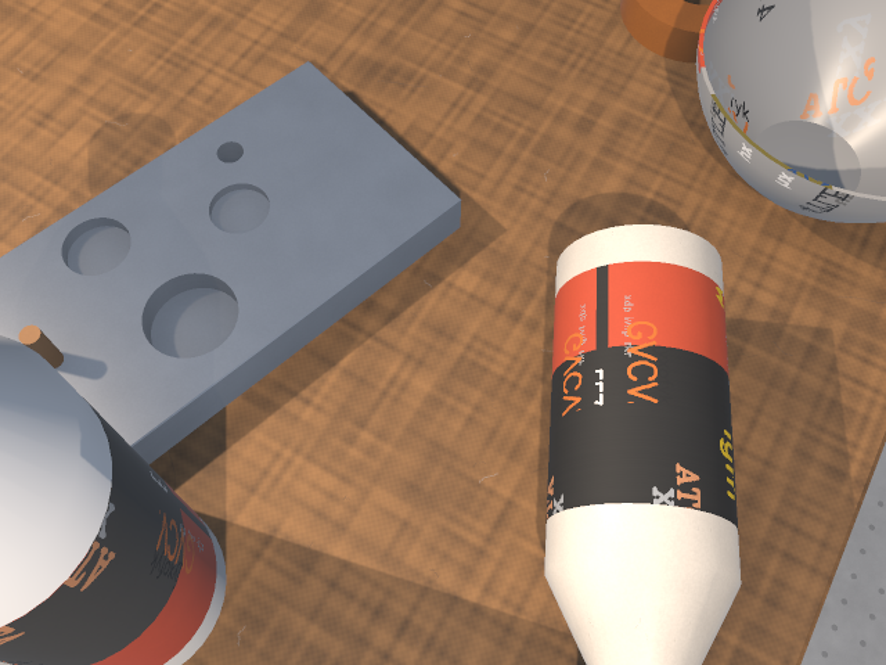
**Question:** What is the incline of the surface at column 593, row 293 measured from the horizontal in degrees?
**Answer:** 41

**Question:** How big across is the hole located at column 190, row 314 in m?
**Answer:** 0.036

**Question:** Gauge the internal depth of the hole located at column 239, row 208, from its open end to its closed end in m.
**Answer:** 0.004

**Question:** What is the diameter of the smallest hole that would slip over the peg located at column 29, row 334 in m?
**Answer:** 0.007

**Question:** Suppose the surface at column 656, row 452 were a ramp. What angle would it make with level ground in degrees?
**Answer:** 3

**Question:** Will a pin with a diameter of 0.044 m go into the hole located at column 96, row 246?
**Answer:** no

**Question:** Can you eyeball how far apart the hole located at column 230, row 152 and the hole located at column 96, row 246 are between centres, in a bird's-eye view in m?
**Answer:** 0.067

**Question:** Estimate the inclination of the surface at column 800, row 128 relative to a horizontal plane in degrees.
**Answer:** 1

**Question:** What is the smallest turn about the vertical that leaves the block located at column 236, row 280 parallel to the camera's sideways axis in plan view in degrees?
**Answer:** 42

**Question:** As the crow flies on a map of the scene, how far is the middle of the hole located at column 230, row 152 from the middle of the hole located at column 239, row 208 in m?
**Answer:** 0.029

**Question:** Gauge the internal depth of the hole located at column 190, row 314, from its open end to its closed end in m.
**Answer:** 0.012

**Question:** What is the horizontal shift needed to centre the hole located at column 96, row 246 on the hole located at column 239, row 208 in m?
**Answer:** 0.057

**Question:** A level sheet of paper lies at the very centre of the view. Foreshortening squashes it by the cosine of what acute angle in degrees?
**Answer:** 27

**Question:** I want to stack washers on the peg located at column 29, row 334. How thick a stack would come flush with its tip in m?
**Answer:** 0.021

